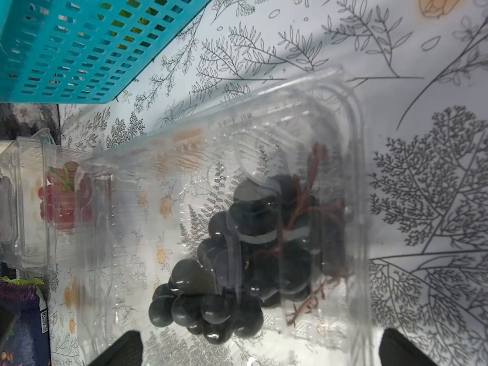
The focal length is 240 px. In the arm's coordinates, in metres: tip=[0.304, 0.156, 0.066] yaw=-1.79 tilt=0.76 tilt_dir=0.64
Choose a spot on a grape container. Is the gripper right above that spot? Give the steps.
Grape container: pixel (340, 155)
Going straight down, the gripper lands at: (316, 299)
Offset right in the image ≈ 0.014 m
Offset up in the image ≈ 0.077 m
Image right, in the arm's axes = (cos(yaw), sin(yaw)) = (cos(-1.79), sin(-1.79)) = (-0.217, -0.976)
Image up, in the arm's axes = (-sin(yaw), cos(yaw)) = (0.976, -0.217)
Move = offset right × image right + offset up × image up = 0.014 × (-0.217, -0.976) + 0.077 × (0.976, -0.217) = (0.072, -0.030) m
New position = tip + move = (0.304, 0.156) + (0.072, -0.030) = (0.376, 0.126) m
Distance to move = √(0.072² + (-0.030)²) = 0.078 m
Lined up (within 0.02 m)? 0.078 ≥ 0.02, so no
